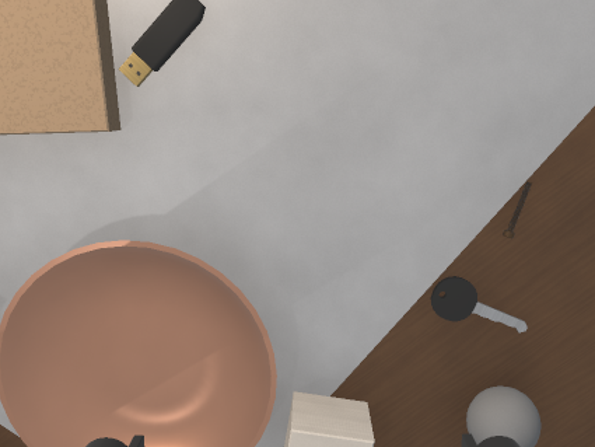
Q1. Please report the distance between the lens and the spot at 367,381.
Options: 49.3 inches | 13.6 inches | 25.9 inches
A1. 13.6 inches

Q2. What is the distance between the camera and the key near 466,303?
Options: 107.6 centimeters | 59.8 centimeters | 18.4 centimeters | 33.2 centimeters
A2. 33.2 centimeters

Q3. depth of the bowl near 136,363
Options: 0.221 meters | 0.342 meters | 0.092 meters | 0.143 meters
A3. 0.342 meters

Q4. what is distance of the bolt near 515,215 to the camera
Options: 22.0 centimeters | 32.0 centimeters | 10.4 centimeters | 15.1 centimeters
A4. 32.0 centimeters

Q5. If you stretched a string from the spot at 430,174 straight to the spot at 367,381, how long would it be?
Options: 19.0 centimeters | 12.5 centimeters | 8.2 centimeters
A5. 12.5 centimeters

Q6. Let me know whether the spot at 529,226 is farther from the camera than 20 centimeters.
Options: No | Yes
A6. Yes

